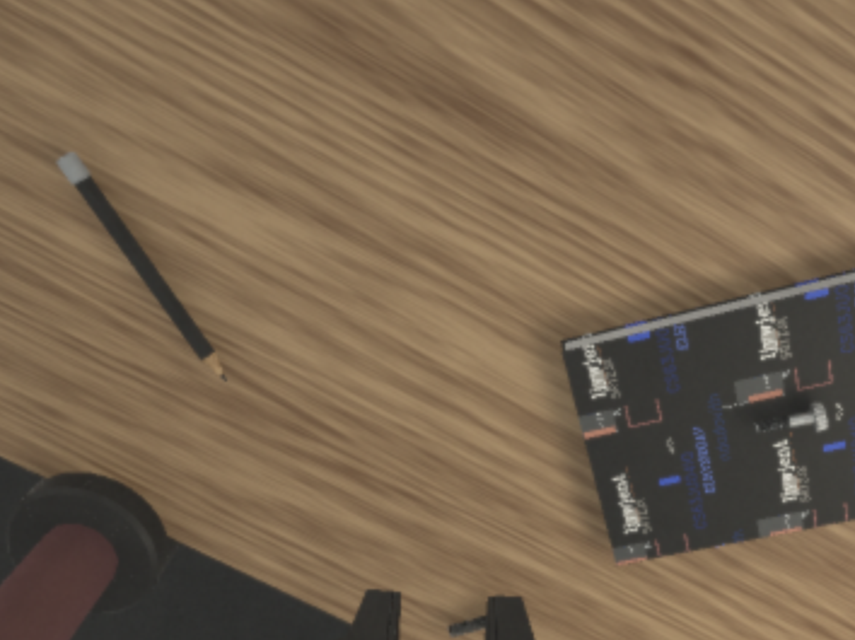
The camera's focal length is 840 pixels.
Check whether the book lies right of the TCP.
Yes.
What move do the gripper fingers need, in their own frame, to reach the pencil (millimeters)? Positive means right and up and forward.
(-159, 16, 267)
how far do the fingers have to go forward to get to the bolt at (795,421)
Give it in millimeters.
234
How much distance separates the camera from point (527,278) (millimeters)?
420
